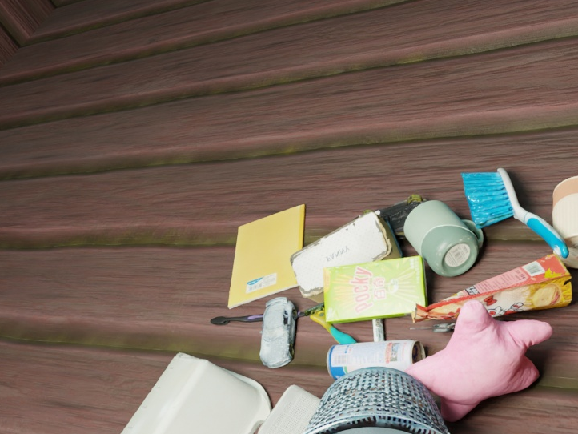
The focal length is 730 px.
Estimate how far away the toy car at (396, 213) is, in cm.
122.7
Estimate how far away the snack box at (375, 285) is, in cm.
110.6
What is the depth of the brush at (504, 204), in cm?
107.8
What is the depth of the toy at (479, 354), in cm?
91.3
